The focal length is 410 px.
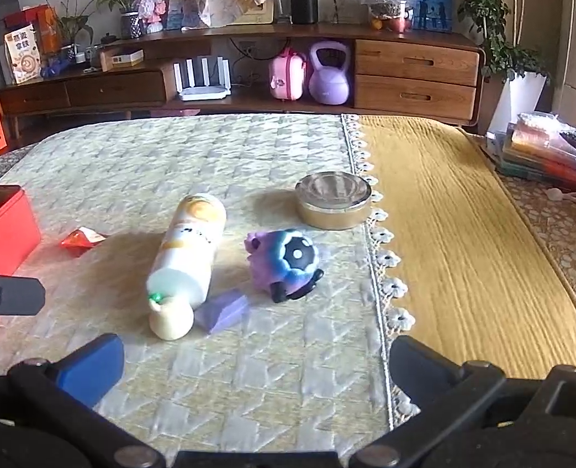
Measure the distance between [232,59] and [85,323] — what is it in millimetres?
1844

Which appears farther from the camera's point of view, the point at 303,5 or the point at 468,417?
the point at 303,5

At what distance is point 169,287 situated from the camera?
27.8 cm

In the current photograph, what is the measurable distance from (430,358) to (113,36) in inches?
89.10

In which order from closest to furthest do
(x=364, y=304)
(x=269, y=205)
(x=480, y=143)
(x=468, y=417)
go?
1. (x=468, y=417)
2. (x=364, y=304)
3. (x=269, y=205)
4. (x=480, y=143)

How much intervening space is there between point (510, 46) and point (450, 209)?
1.421 meters

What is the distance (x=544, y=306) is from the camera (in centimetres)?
29.2

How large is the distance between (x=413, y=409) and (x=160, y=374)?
6.43 inches

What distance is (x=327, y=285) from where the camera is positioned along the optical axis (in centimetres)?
32.3

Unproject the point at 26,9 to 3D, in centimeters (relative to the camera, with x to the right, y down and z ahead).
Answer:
(-149.5, -133.3, 177.6)

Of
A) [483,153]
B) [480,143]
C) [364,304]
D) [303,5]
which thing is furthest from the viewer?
[303,5]

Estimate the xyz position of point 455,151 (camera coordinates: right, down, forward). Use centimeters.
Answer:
(23.3, -11.5, 53.1)

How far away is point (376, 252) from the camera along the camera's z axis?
13.94 inches

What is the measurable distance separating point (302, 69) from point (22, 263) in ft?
4.934

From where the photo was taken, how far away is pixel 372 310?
297 millimetres

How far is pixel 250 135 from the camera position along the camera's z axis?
0.578m

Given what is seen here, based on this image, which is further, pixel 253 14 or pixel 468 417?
pixel 253 14

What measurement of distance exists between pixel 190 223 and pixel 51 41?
2.330 meters

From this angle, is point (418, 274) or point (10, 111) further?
point (10, 111)

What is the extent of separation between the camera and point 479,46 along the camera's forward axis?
1430mm

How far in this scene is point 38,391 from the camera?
6.7cm

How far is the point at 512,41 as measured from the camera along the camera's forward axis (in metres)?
1.415

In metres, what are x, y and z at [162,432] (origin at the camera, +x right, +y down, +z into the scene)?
(-0.073, 0.118, 0.216)
